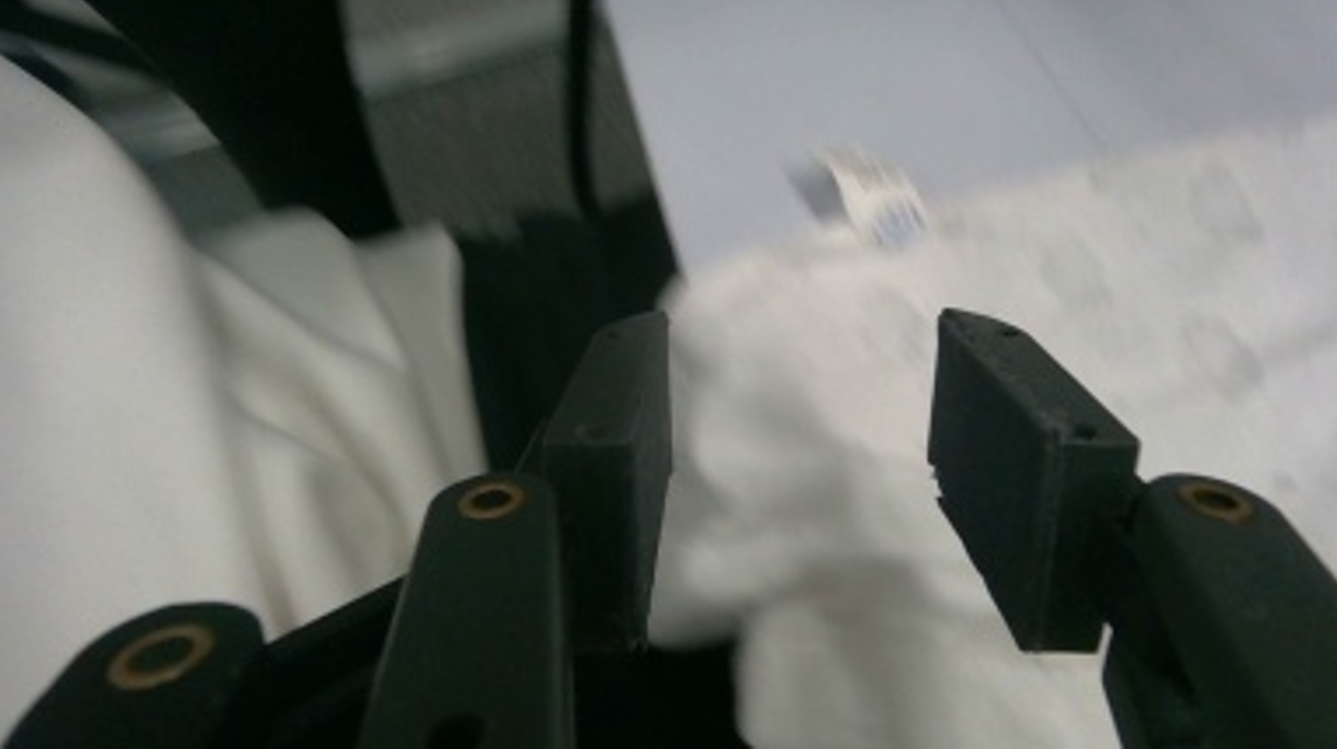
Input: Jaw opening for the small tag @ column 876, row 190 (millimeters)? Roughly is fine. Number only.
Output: 18
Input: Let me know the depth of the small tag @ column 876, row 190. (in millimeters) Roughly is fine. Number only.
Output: 189
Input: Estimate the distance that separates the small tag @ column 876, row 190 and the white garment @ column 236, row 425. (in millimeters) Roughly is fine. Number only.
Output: 173
